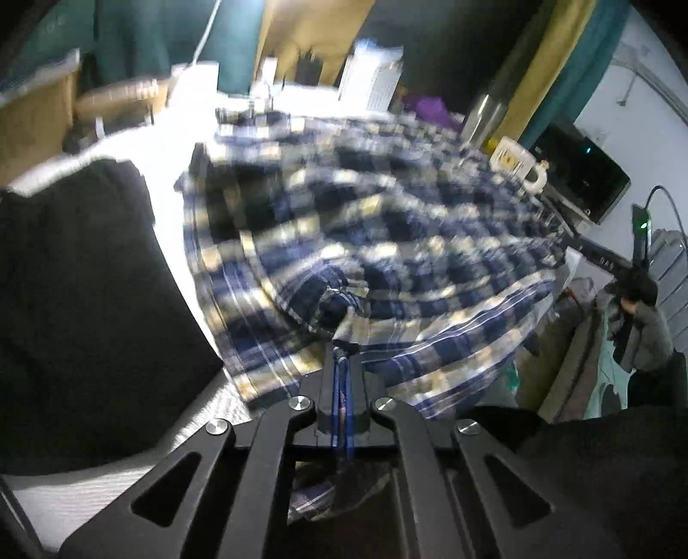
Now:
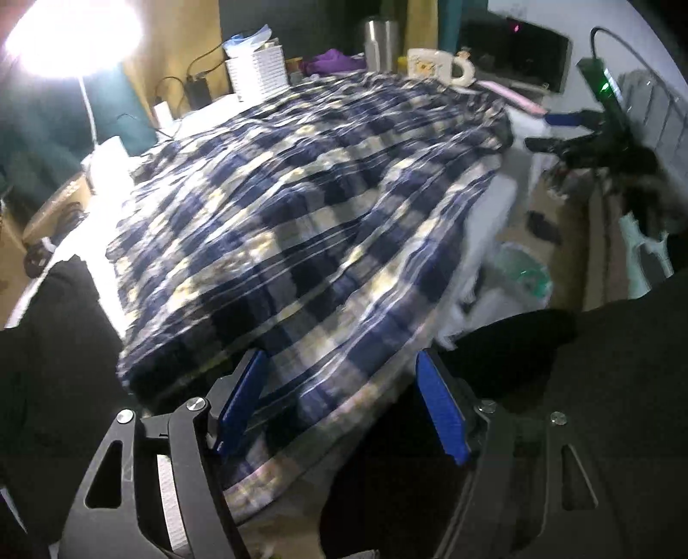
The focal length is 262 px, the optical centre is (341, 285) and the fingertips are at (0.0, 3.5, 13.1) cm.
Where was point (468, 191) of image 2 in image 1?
[527, 290]
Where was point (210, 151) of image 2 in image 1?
[311, 139]
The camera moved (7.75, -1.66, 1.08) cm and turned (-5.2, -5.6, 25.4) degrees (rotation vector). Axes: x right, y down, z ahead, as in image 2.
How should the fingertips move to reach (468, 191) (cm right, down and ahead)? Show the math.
Same point in image 1: (527, 290)
Lens distortion: too large to triangulate
Depth by eye: about 15.7 cm
Right of the camera: about 8.8 cm
Down from the camera: about -6.5 cm
From the fingertips = (right, down, depth) - fingertips = (8.8, -6.5, 15.7) - (0.0, 3.5, 13.1) = (8.8, -10.0, 2.6) cm
Between the fingers? no
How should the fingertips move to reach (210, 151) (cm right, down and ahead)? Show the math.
Same point in image 1: (311, 139)
Lens distortion: too large to triangulate
Depth by eye: about 24.5 cm
Right of the camera: about -15.0 cm
Down from the camera: about -15.4 cm
From the fingertips = (right, down, depth) - fingertips = (-15.0, -15.4, 24.5) - (0.0, 3.5, 13.1) = (-15.0, -18.9, 11.4) cm
Between the fingers? no
